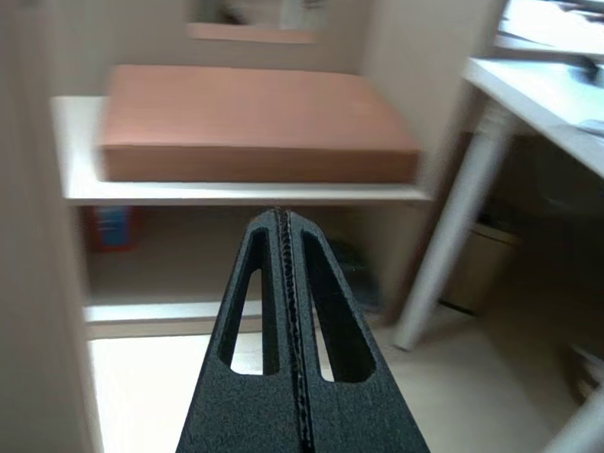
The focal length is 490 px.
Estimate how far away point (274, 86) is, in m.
1.23
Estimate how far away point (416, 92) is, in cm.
109.1
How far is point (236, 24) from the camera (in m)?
1.27
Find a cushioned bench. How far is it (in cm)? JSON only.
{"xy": [253, 122], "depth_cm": 106.6}
